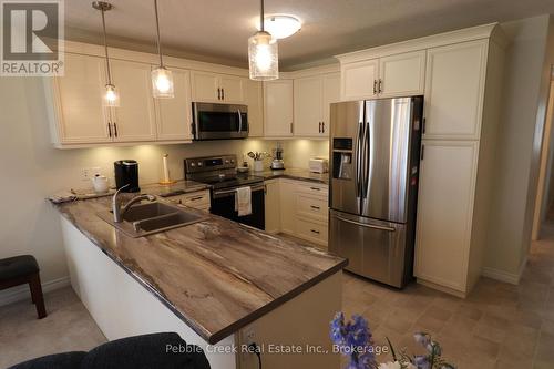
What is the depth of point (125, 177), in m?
3.135
